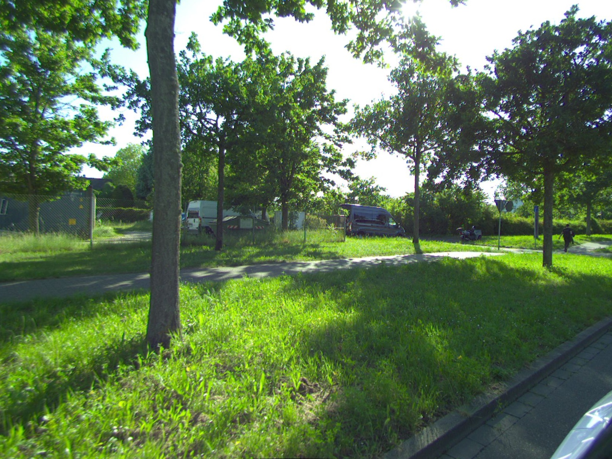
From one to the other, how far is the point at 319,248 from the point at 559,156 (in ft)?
26.8

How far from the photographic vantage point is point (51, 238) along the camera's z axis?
12.3 m

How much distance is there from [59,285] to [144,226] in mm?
35266

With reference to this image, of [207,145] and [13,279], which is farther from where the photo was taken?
[207,145]

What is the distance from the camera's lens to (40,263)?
8.68 m

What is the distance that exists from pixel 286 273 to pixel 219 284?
163cm

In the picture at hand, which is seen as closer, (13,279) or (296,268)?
(13,279)

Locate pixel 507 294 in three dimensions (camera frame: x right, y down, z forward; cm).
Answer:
(382, 119, 738)

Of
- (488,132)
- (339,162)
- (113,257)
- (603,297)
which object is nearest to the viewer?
(603,297)

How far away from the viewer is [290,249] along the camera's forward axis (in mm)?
13506

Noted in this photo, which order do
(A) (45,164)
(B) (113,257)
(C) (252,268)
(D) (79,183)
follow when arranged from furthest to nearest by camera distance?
(D) (79,183) → (A) (45,164) → (B) (113,257) → (C) (252,268)

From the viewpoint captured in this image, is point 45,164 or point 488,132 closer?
point 488,132

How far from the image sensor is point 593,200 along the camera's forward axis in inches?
1599

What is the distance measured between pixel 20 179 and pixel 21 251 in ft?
13.6

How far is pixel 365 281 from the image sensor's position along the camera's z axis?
8.27 meters

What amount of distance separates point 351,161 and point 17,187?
1474 centimetres

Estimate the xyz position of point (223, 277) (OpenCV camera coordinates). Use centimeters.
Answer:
(-178, 99, 815)

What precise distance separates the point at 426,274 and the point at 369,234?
14.5 metres

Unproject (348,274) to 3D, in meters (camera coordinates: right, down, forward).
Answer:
(0.95, 0.96, 8.56)

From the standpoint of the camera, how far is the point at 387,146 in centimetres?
2203

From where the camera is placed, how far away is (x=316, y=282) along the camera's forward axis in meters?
7.56

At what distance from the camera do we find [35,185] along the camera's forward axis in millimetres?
13457

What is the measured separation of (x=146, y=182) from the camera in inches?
2473
